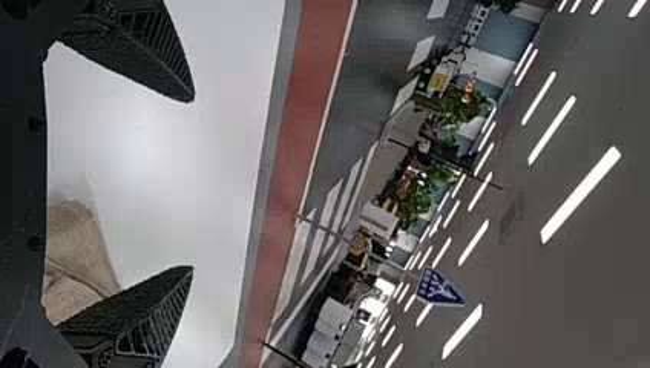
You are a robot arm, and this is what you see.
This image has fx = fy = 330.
Depth reading at the point at column 394, row 60? Reply in plain English.
Answer:
The point at column 394, row 60 appears at a camera distance of 16.2ft.
Depth reading at the point at column 531, row 233? Reply in plain English.
Answer:
The point at column 531, row 233 appears at a camera distance of 15.1ft.
Depth reading at the point at column 443, row 101? Reply in plain English.
Answer:
The point at column 443, row 101 appears at a camera distance of 28.9ft.
